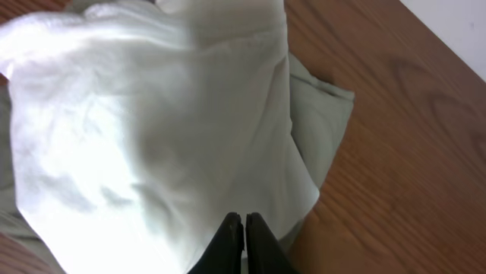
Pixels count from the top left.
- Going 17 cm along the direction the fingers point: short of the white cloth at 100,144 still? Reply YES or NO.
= NO.
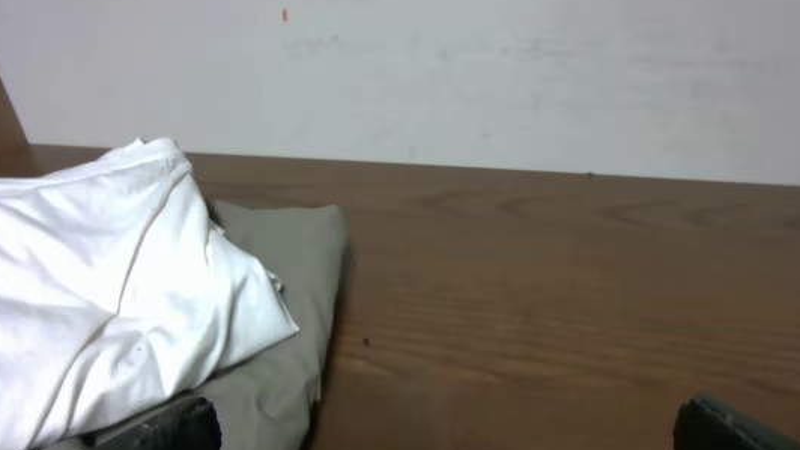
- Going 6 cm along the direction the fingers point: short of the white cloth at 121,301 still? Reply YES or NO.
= YES.
